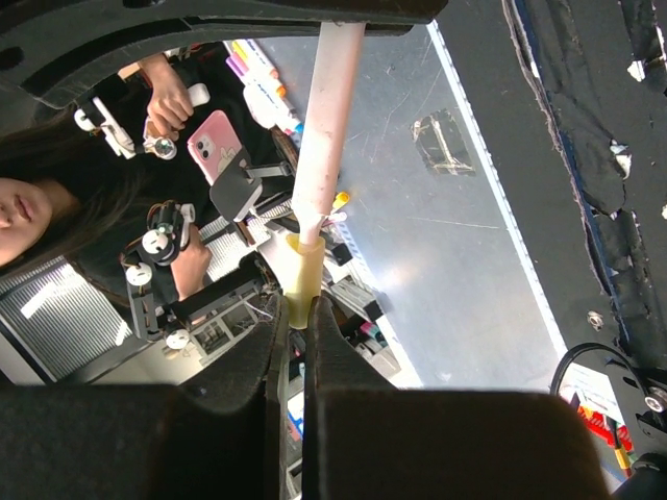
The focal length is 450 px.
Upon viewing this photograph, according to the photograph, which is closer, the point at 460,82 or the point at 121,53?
the point at 121,53

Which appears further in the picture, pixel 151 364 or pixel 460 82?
pixel 151 364

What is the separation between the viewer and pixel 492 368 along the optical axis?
0.455m

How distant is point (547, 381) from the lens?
371 mm

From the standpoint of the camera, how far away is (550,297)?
0.298m

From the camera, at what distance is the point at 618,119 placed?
7.48 inches

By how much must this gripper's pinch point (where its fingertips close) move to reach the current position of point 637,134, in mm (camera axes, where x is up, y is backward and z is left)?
(66, -38, -136)

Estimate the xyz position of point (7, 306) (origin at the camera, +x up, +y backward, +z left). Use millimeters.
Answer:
(-472, -3620, 2708)

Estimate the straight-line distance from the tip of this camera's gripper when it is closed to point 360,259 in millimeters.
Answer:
510

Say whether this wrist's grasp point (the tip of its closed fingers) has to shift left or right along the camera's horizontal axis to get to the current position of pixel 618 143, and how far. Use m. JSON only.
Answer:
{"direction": "right", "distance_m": 0.134}

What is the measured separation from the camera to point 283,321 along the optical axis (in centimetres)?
11.7

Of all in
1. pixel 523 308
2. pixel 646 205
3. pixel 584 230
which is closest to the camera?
pixel 646 205

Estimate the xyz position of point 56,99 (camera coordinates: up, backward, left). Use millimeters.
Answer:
(45, -131, 83)

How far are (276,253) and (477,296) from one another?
61.2 centimetres

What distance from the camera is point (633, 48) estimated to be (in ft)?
0.555

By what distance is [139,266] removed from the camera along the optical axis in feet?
2.789

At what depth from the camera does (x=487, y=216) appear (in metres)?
0.310

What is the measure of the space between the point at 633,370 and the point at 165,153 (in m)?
0.644

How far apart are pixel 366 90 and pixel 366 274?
1.175ft

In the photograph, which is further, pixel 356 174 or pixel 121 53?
pixel 356 174

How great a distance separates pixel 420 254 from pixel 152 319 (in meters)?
0.636

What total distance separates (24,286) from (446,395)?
175.33 inches

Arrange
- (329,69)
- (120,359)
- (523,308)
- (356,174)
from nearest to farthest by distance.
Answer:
(329,69) < (523,308) < (356,174) < (120,359)

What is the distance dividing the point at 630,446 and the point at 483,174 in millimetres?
226

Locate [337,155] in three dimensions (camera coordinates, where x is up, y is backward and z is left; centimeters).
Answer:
(2.7, -12.8, -0.1)

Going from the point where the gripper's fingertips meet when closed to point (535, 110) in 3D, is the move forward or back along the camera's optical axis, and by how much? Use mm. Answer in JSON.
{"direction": "forward", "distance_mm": 72}

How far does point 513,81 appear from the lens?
222 mm
